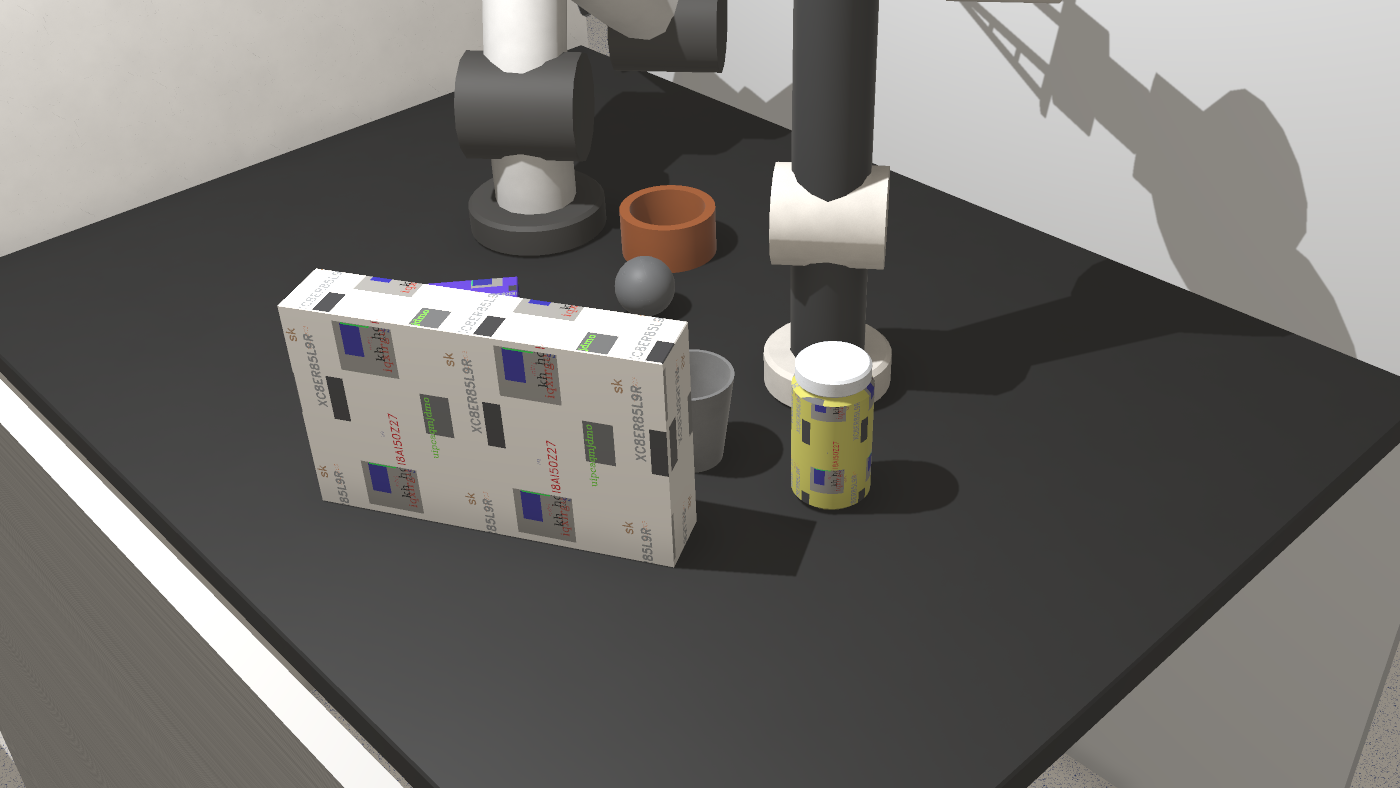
What's the distance from my viewpoint to the jar @ (832,425)? Give it in millimetres. A rough figure will do.
Close to 1079 mm.
Let me know the depth of the surface at (674,164). Give it in millimetres. A rough figure will do.
It's about 1635 mm away.
Say how far the surface at (1063,130) is from the box @ (497,412). Give it in millimetres. A rough figure will do.
Around 757 mm.
the depth at the ball @ (644,286)? Give it in millimetres. A rough figure will do.
Estimated at 1336 mm.
I'd like the distance from the camera to the box @ (497,412). Give it in millimetres. A rough figure will do.
It's roughly 1050 mm from the lens.
Assess if the surface at (840,395) is at a larger distance from the camera than the surface at (759,389).
No.
Not the pixel distance, the real one: how far is the jar @ (832,425) from the ball @ (644,286)? Give it in millimetres. A rough figure will do.
Best guess: 321 mm.
Which object has the greater depth, the surface at (402,362) or the surface at (824,335)?
My answer is the surface at (824,335).
